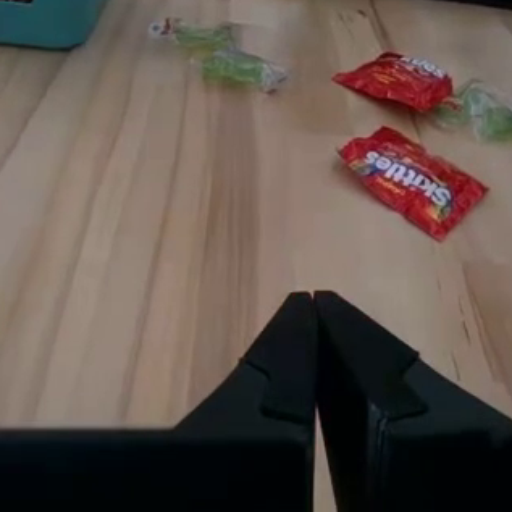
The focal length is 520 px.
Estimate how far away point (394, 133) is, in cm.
35.6
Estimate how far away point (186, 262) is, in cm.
25.9
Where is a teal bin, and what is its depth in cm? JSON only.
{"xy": [50, 21], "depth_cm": 36.0}
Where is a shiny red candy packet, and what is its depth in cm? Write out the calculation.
Pixel: (399, 78)
Edge pixels: (360, 66), (451, 94)
Size in pixels = √((451 − 360)² + (94 − 66)²) = 95 px
Actual size ≈ 7.1 cm
Depth = focal length × actual size ÷ size in pixels = 520 × 7.1 ÷ 95 = 38.9 cm
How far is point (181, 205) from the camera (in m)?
0.286
